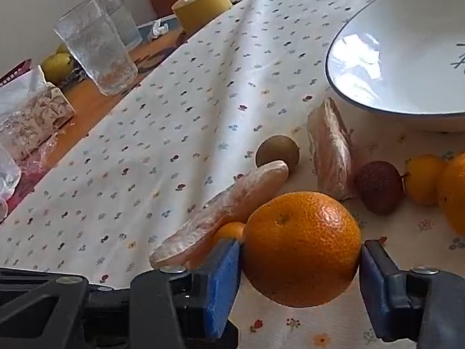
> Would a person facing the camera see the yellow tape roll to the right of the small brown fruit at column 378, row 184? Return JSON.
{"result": "yes"}
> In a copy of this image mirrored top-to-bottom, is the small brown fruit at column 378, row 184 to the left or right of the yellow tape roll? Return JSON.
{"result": "right"}
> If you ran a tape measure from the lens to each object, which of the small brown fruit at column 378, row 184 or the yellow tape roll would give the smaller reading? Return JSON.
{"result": "the small brown fruit"}
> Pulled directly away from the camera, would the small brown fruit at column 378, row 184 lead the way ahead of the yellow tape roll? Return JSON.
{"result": "no"}
